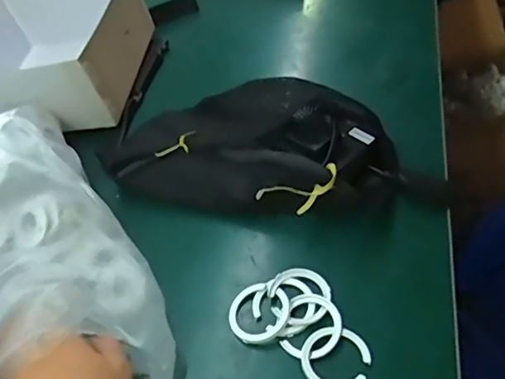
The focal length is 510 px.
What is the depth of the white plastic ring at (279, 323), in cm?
41.7
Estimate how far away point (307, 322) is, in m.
0.40
